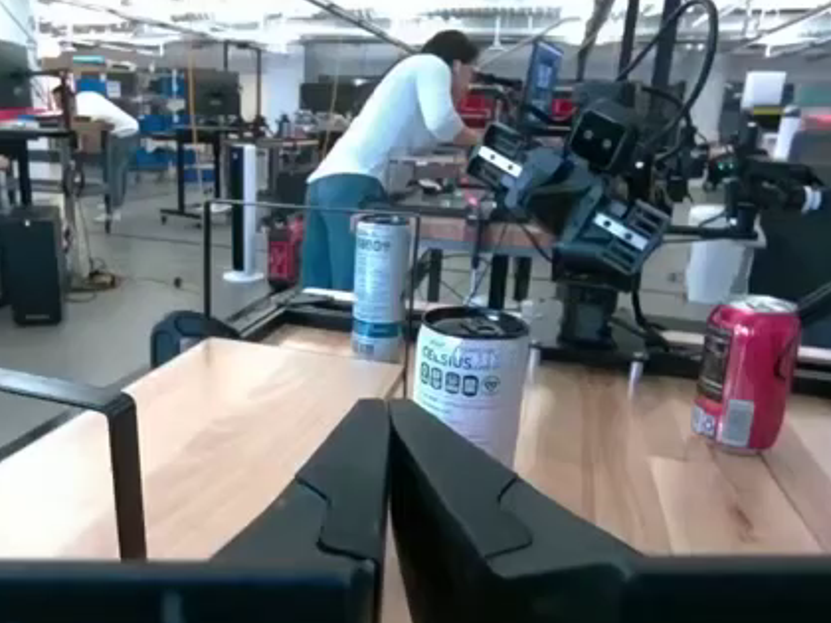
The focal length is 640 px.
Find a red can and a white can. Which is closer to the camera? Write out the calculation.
Red can: pixel (754, 323), depth ≈ 49.8 cm
White can: pixel (380, 262), depth ≈ 67.4 cm
Comparison: 49.8 < 67.4
Closer to the camera: red can
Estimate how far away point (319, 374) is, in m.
0.547
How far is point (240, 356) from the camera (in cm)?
58.2
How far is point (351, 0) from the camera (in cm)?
448.1
